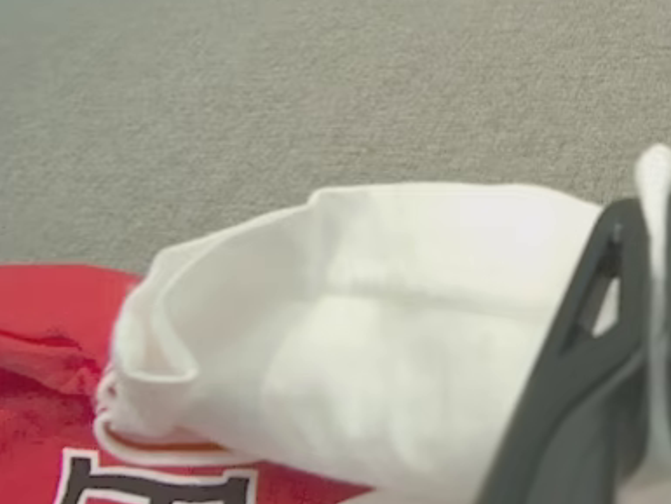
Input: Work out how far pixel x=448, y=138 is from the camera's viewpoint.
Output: around 28 centimetres
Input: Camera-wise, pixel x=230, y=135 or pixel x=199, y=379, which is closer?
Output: pixel x=199, y=379
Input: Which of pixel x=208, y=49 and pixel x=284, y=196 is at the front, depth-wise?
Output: pixel x=284, y=196
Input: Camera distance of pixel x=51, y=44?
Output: around 46 centimetres
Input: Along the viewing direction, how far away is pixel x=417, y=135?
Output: around 29 centimetres
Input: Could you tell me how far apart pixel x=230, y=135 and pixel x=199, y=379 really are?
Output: around 16 centimetres
